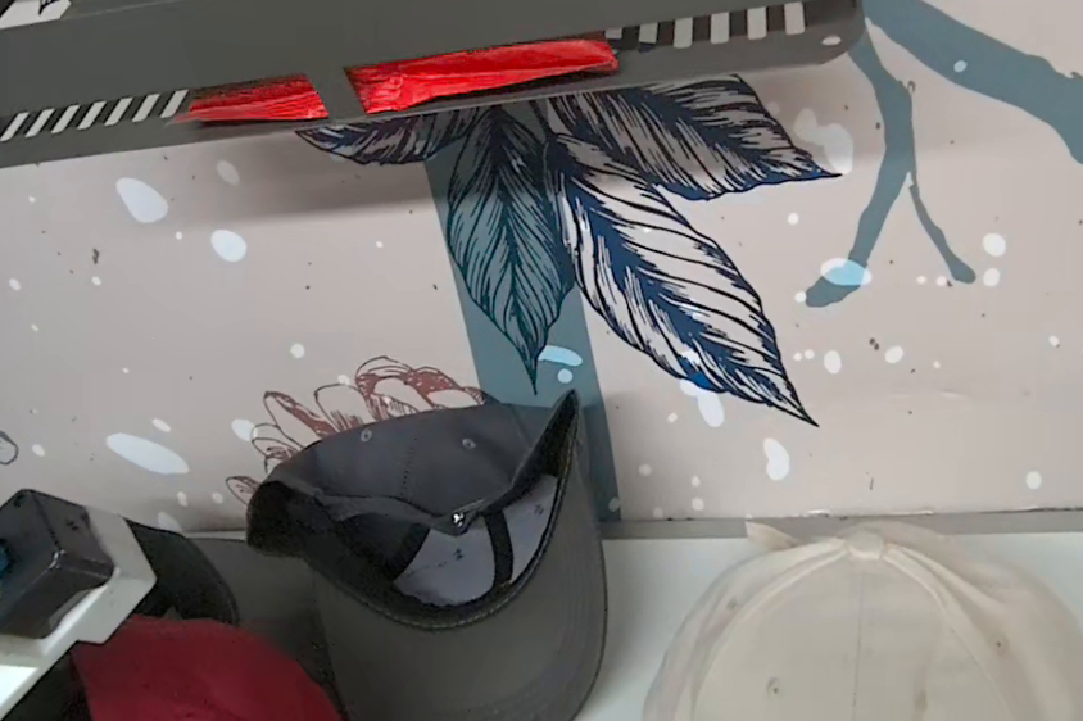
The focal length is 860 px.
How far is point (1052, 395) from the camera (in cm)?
54.7
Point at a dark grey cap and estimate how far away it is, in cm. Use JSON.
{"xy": [433, 513], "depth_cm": 53.4}
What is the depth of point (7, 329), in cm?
63.8
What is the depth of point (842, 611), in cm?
37.1
